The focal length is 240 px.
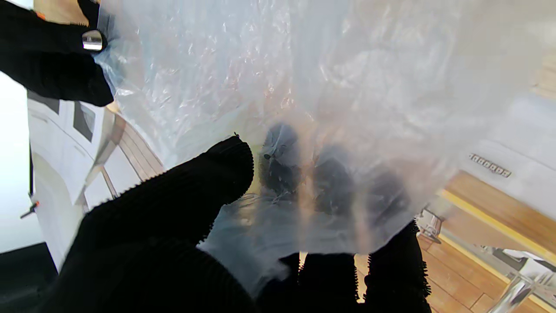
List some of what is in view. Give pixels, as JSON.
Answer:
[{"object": "film", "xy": [304, 87]}]

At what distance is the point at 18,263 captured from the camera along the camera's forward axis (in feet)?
5.79

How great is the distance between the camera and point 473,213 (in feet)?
1.00

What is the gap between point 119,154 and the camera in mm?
748

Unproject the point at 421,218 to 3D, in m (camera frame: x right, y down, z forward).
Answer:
(0.209, 0.074, 0.330)

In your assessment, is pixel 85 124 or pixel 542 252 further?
pixel 85 124

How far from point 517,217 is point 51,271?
2671 millimetres

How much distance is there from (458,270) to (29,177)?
5.444ft

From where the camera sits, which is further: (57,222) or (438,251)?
(57,222)

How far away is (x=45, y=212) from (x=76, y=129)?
1.563 feet

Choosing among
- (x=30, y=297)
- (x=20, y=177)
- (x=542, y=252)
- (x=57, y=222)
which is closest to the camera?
(x=542, y=252)

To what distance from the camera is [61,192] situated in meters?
0.96

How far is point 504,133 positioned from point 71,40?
1.526 feet

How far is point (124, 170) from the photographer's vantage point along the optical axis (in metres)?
0.72

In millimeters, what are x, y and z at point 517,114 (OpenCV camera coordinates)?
(294, -59, 279)

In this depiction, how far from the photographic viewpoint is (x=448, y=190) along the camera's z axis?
319mm

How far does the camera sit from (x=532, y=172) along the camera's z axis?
27.6 centimetres

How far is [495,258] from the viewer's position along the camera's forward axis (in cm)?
28.9
